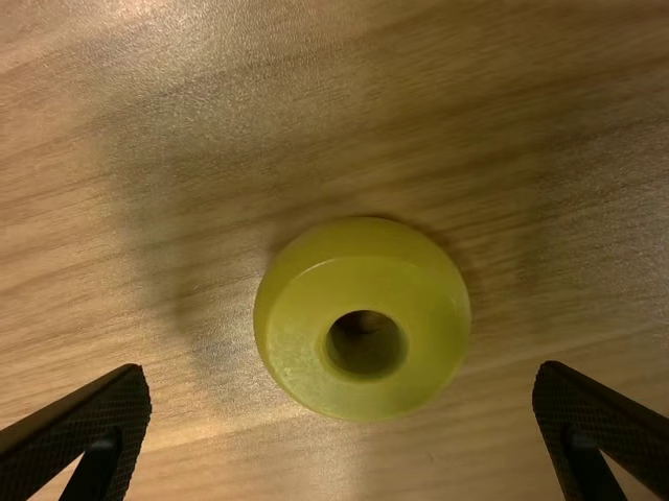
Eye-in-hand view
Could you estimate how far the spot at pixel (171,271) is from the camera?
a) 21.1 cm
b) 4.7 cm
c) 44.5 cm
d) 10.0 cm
d
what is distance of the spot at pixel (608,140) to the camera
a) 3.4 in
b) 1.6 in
a
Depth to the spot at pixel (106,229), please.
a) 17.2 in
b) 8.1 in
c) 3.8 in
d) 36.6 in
c
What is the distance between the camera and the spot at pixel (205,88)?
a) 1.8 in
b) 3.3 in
b
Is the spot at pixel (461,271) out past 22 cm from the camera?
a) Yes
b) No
b
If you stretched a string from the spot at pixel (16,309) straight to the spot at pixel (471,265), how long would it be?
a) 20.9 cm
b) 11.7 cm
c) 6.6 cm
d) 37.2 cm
b
